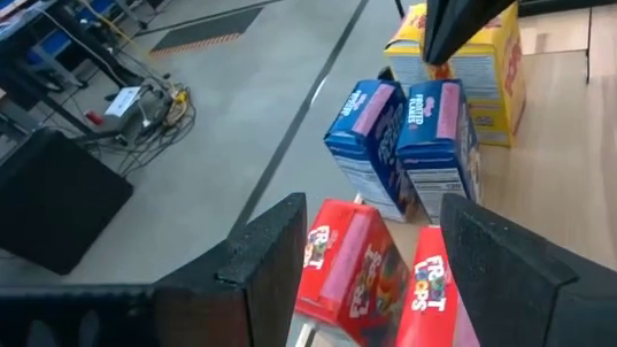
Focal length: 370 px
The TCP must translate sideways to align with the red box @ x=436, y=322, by 3.4 cm right.
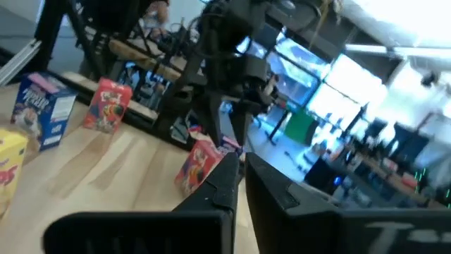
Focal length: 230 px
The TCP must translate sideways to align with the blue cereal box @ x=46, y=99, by 31.2 cm left.
